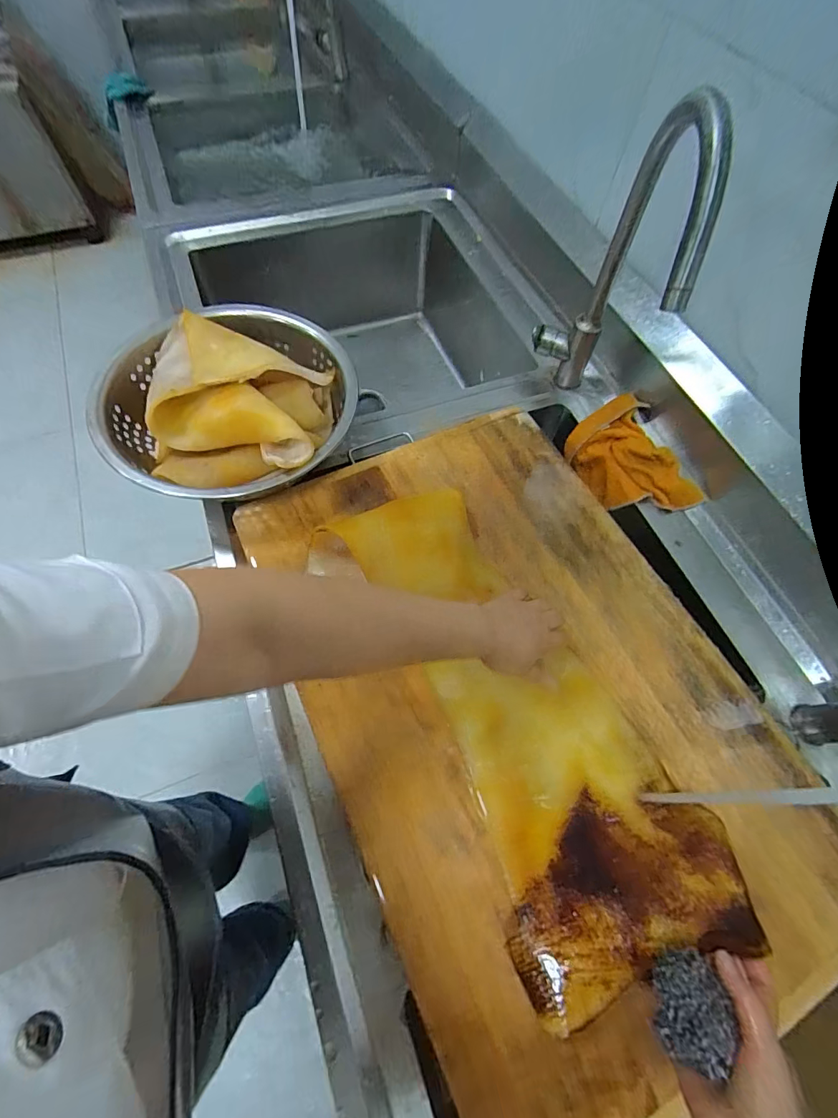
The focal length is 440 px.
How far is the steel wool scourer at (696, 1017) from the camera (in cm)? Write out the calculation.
Edges: (679, 949), (715, 1084)
Physical span ≈ 9.8 cm
Span in the image = √((715 − 679)² + (1084 − 949)²) = 140 px
Distance from the camera = focal length × physical span / span in the image = 440 × 9.8 / 140 = 30.8 cm
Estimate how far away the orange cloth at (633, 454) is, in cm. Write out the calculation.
Edges: (613, 398), (686, 510)
Physical span ≈ 19.9 cm
Span in the image = √((686 − 613)² + (510 − 398)²) = 134 px
Distance from the camera = focal length × physical span / span in the image = 440 × 19.9 / 134 = 65.3 cm
